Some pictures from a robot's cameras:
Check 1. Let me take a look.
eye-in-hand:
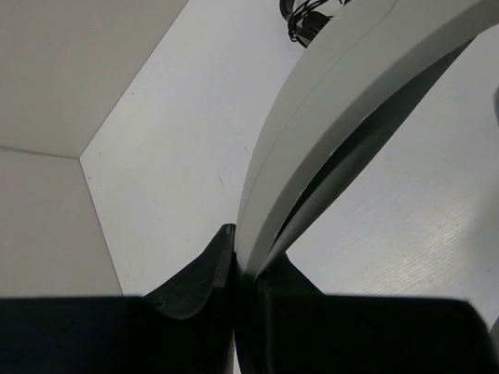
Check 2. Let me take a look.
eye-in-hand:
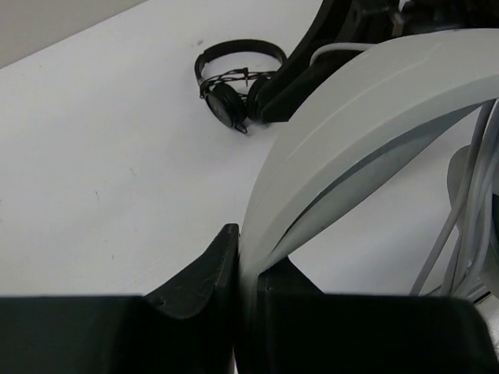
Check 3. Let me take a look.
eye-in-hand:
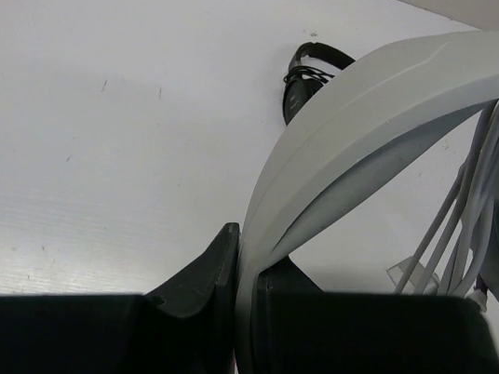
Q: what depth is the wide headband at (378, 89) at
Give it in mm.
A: 85
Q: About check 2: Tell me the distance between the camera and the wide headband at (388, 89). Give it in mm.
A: 83
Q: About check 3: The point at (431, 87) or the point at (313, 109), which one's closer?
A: point at (431, 87)
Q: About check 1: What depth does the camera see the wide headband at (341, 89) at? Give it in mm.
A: 77
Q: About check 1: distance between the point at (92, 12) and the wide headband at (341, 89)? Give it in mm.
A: 639
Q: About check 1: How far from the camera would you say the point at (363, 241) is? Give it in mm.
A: 410
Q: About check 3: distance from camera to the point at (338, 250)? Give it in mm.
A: 444
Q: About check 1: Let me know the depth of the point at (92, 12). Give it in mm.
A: 596
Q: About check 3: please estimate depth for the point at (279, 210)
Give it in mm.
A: 88
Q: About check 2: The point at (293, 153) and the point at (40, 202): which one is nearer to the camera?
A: point at (293, 153)
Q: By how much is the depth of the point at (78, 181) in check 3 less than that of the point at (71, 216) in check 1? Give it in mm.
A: 332
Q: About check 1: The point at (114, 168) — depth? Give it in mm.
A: 742
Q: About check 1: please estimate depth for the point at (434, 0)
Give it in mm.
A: 73
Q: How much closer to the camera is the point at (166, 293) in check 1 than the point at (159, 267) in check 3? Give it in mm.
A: 305
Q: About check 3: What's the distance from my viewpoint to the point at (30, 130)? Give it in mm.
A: 402
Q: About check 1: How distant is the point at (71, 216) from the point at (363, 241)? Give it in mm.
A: 573
